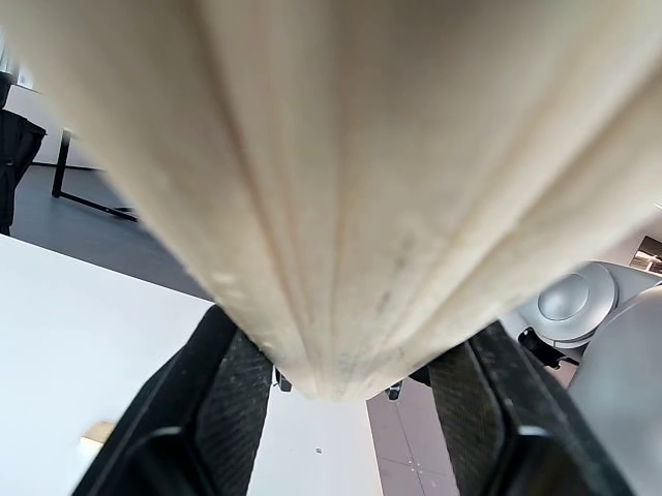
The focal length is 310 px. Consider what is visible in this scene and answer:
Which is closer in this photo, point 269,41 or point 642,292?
point 269,41

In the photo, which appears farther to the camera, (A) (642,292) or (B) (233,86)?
(A) (642,292)

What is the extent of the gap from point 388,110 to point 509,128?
13 millimetres

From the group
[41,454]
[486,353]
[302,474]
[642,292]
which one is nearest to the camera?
[486,353]

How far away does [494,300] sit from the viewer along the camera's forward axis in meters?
0.055

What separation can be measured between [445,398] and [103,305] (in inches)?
22.66

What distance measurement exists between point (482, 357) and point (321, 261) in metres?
0.038

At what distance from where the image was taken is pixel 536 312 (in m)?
0.272

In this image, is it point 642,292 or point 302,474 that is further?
point 302,474

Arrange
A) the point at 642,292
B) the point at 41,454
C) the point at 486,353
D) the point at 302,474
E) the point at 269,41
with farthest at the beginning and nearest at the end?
the point at 302,474
the point at 41,454
the point at 642,292
the point at 486,353
the point at 269,41

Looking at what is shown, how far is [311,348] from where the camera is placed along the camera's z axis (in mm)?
68

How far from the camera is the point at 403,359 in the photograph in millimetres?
72

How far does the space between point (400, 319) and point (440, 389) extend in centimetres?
3.2

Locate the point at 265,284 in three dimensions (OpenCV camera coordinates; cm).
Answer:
(-1.2, 0.3, 5.1)

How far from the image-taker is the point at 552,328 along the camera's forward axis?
25.8 cm

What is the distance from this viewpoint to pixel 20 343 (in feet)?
1.187

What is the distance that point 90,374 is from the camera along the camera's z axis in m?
0.363

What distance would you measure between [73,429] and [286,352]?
356 millimetres

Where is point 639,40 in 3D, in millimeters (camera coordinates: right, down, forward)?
(35, -27, 35)

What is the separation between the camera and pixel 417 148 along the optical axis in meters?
0.034

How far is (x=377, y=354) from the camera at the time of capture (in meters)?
0.068

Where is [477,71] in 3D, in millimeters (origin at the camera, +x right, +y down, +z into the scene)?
(13, -19, 31)

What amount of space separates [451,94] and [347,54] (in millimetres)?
11
